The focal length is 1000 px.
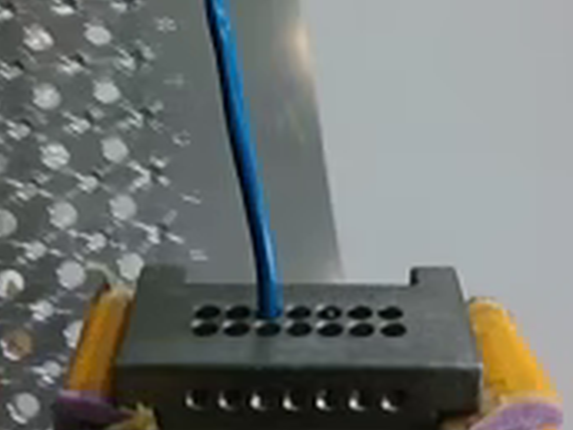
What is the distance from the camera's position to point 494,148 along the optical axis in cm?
36.9

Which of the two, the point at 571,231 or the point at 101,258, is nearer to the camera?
the point at 101,258

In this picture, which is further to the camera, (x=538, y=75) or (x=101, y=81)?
(x=538, y=75)

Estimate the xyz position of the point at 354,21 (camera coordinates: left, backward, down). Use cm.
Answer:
(-2.5, -36.0, -7.0)

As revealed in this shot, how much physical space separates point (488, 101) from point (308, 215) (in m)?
0.081

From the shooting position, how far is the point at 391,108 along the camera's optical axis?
361 mm

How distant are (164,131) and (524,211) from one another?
0.443 feet

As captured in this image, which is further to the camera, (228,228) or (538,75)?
(538,75)

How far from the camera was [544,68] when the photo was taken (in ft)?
1.230

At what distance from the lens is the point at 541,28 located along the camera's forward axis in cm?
37.6

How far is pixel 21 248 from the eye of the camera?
0.329 m

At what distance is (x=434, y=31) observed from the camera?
1.203ft

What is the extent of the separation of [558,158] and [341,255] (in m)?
0.091

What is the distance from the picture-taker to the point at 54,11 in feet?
1.111

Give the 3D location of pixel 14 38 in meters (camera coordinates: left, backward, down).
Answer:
(0.091, -0.334, -0.059)

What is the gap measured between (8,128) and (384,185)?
0.432 feet

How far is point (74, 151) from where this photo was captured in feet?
1.099

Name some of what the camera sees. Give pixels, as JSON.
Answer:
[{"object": "black connector", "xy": [294, 338]}]
